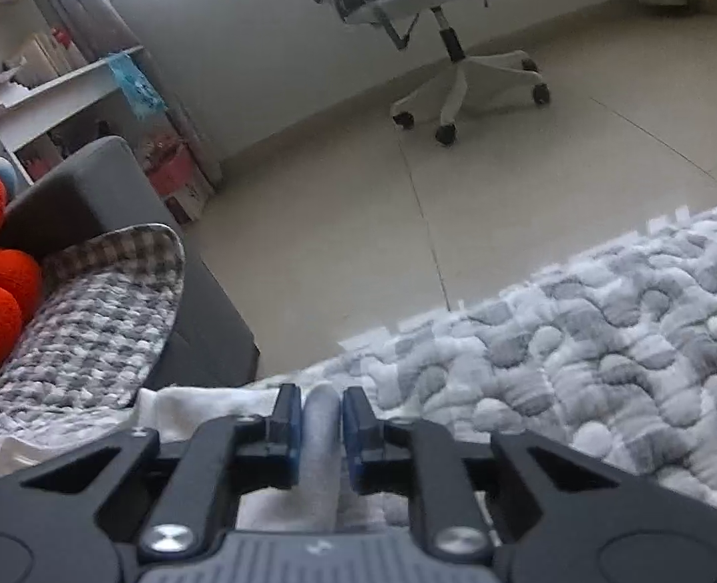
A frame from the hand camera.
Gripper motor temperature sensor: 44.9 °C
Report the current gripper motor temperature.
The gripper motor temperature is 44.9 °C.
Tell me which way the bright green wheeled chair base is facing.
The wheeled chair base isn't bright green; it is white or pale grey with black casters, and its facing direction isn't clear.
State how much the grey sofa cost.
I can't tell what the sofa cost from a photo.
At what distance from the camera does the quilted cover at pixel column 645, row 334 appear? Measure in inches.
6.2 in
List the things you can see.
I can see a gripper holding some white fabric, a grey and white quilted cover, a grey sofa with a checked cover, orange round objects, a wheeled chair, a curtain, and shelves with assorted items.
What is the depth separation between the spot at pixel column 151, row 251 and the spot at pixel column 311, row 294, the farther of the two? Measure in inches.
19.2 in
